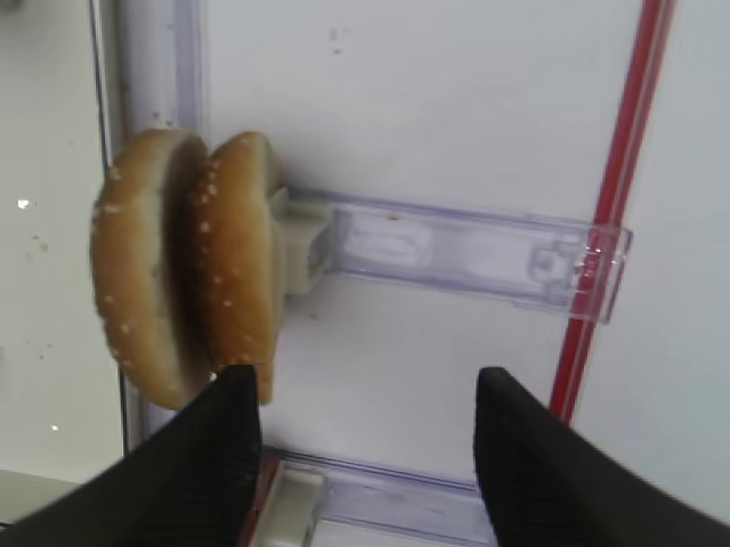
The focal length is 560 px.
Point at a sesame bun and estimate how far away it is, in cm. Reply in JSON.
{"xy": [138, 261], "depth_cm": 13.7}
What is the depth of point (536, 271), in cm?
22.1
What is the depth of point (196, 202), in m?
0.156
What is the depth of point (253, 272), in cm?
14.7
